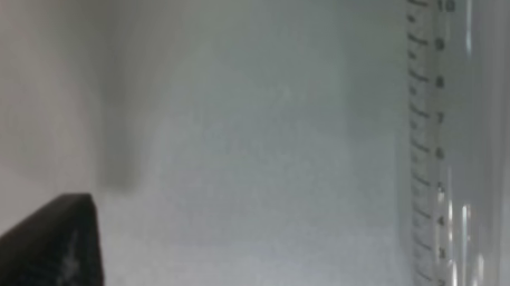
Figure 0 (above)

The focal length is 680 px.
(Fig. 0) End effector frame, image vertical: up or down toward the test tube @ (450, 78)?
up
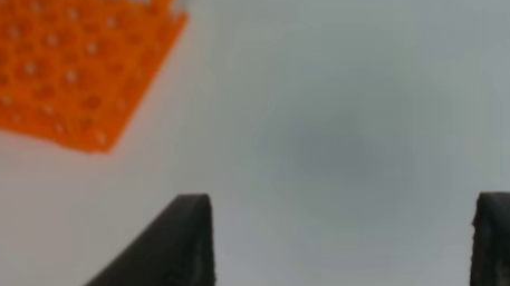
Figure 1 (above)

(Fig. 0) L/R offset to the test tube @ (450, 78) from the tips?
right by 0.9 inches
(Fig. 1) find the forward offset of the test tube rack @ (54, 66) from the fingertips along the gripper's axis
15.2 inches
